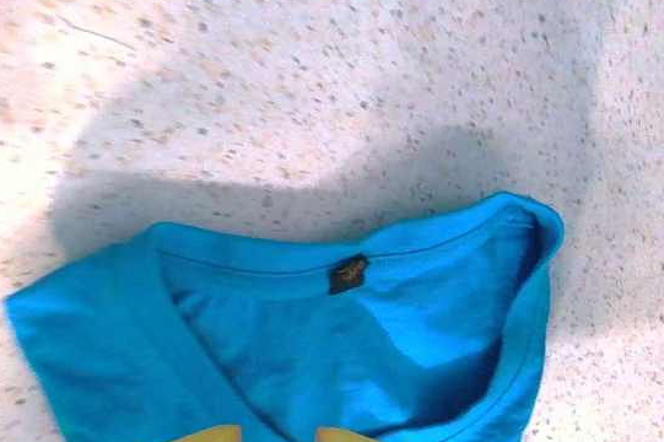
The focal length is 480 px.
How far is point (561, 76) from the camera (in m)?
0.244
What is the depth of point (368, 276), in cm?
19.8
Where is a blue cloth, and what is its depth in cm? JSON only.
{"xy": [179, 332], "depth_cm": 17.2}
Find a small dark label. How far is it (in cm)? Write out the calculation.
Position in the image: (349, 276)
Endpoints: (330, 284), (367, 265)
Span in pixels = sqrt((367 - 330)^2 + (284 - 265)^2) = 42 px
True span ≈ 1.7 cm
Distance from the camera = focal length * true span / span in pixels = 480 * 1.7 / 42 = 19.4 cm
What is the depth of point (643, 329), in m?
0.284
